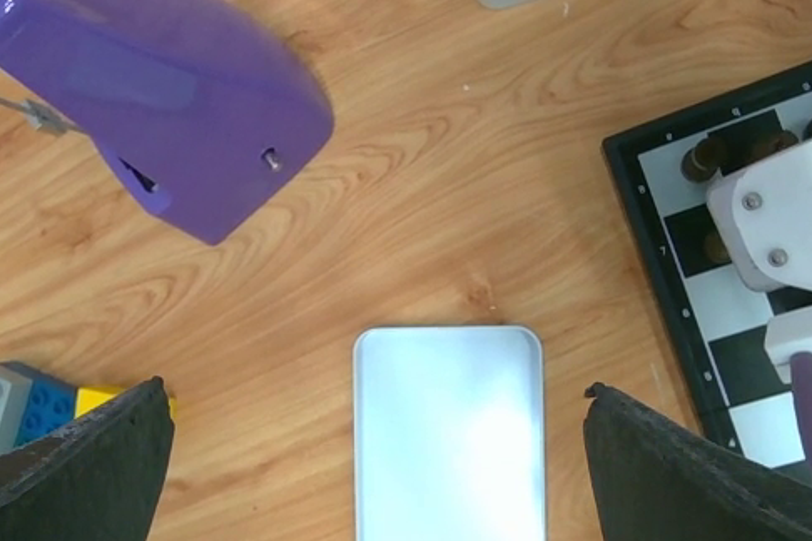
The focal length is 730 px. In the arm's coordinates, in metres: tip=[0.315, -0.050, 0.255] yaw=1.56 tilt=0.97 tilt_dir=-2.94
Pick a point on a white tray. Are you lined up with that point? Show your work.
White tray: at (451, 520)
Where the gripper would land, going straight down: (505, 370)
Gap right in the image ≈ -0.028 m
Gap up in the image ≈ -0.080 m
Image right, in the arm's axes = (cos(yaw), sin(yaw)) = (cos(1.56), sin(1.56)) = (0.011, 1.000)
Image up, in the arm's axes = (-sin(yaw), cos(yaw)) = (-1.000, 0.011)
Move = gap right * image right + gap up * image up = -0.028 * (0.011, 1.000) + (-0.080) * (-1.000, 0.011) = (0.080, -0.029) m
Goal = tip + move = (0.315, -0.050) + (0.080, -0.029) = (0.395, -0.079) m
Length of the move = sqrt(0.080^2 + (-0.029)^2) = 0.085 m
Lined up (within 0.02 m)? 0.085 >= 0.02, so no
